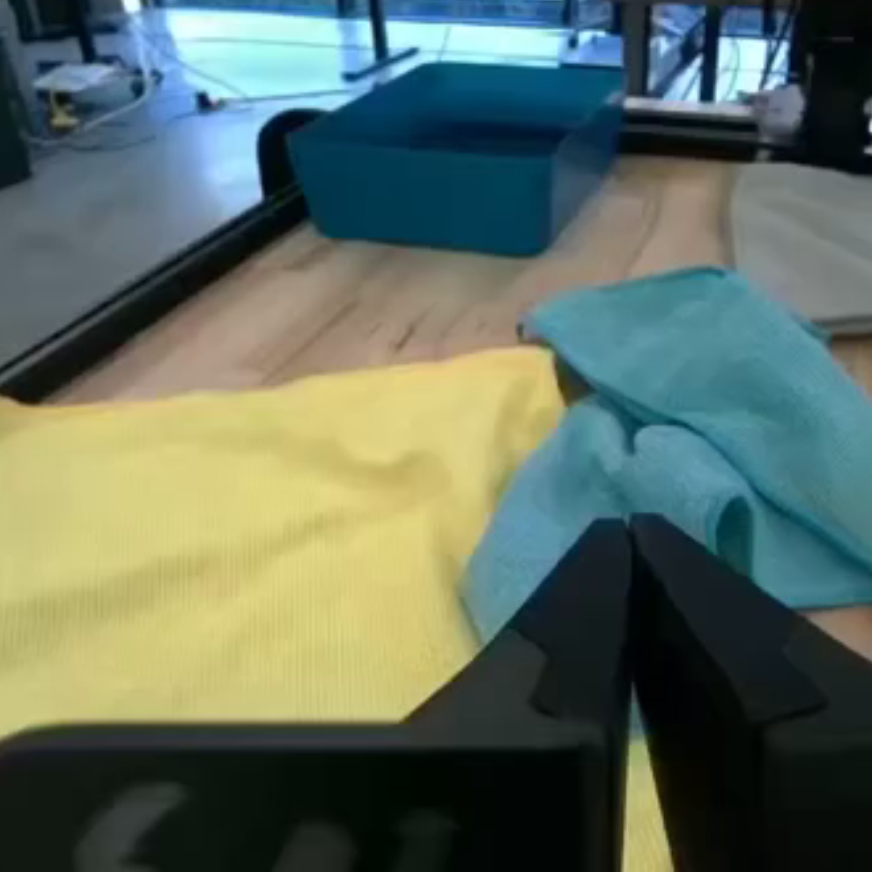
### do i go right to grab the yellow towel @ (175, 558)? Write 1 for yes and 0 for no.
0

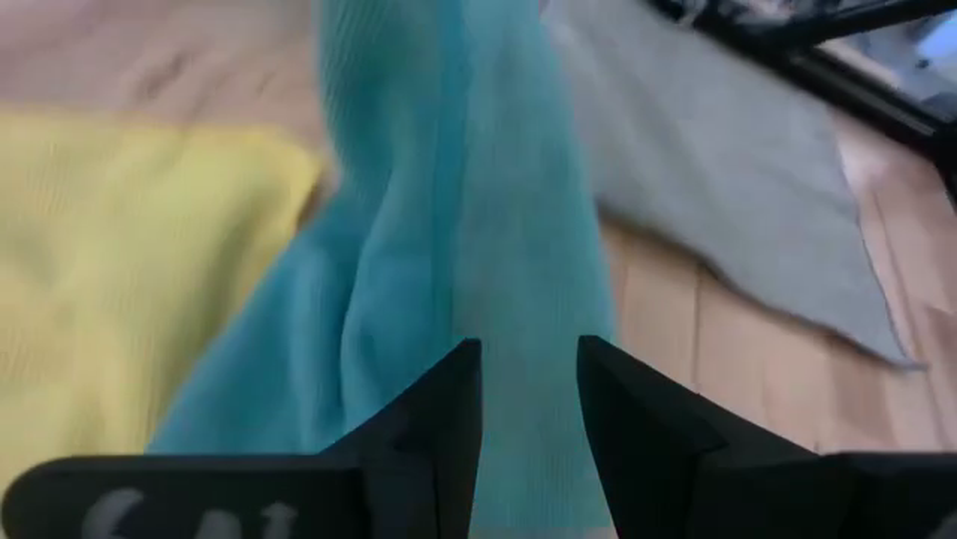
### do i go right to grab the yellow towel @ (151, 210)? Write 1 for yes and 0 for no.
0

